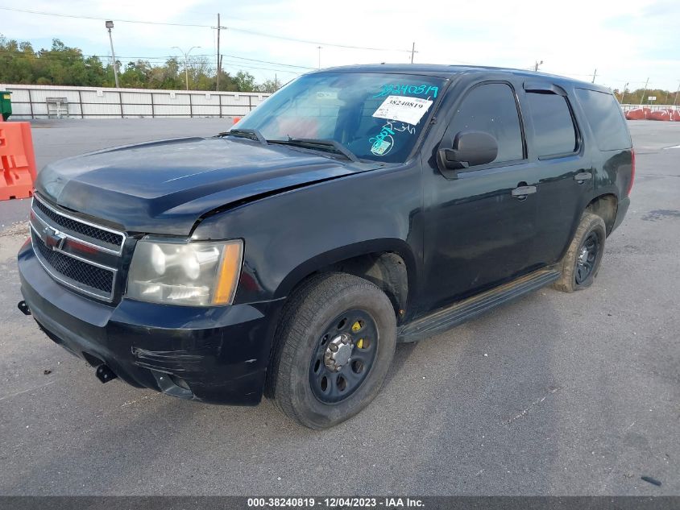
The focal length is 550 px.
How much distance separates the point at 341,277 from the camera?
9.39 feet

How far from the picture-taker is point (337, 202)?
267 centimetres

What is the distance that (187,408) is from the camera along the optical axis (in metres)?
3.10

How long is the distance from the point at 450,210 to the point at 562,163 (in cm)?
153

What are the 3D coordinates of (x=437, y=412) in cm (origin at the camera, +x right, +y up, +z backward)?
(56, -91, -317)

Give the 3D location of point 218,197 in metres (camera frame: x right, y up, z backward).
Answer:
(-0.54, 0.25, -2.43)

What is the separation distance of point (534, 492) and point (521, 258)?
74.9 inches

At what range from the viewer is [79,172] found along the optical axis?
2.90m

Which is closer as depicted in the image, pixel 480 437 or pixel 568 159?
pixel 480 437

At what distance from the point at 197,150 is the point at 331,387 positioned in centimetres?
163

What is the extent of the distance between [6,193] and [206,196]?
23.7 feet

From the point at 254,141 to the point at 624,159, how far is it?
142 inches

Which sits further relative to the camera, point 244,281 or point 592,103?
point 592,103

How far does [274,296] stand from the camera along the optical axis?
245 cm

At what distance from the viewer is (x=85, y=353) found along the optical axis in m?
2.60

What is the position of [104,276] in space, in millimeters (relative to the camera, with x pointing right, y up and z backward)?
(-1068, -99, -2493)

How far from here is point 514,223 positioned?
3.80 m

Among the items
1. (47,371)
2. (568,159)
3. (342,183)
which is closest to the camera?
(342,183)

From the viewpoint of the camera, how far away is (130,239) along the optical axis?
2.39 m

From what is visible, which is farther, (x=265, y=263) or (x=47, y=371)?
(x=47, y=371)

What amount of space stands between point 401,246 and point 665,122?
59.1 metres

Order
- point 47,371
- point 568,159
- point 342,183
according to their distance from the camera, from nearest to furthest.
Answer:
1. point 342,183
2. point 47,371
3. point 568,159

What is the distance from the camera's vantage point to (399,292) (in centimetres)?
325
